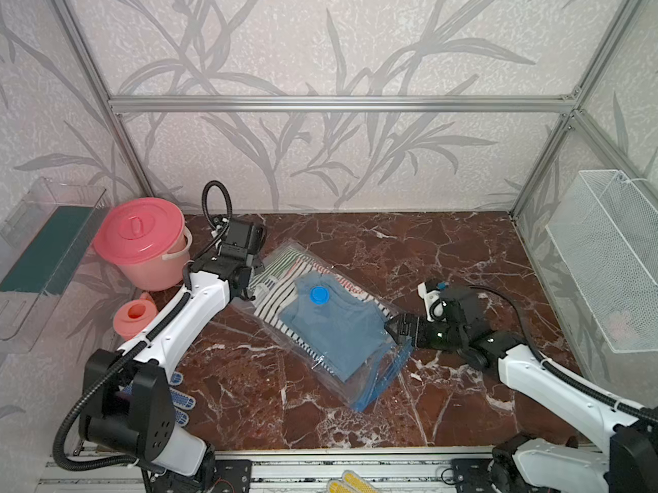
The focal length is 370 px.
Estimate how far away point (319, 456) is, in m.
0.789
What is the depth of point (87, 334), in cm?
91.4
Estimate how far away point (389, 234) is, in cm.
117.4
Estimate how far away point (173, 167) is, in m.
1.131
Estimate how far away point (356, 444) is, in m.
0.800
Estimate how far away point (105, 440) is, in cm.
45.0
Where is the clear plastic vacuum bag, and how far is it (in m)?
(333, 325), 0.916 m
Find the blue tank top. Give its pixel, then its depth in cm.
(345, 331), 91.8 cm
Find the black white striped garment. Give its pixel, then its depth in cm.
(268, 300), 98.7 cm
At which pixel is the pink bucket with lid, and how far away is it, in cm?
(149, 238), 91.5 cm
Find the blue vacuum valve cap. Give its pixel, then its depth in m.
(320, 295), 0.965 m
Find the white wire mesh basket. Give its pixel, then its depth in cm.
(650, 305), 62.9 cm
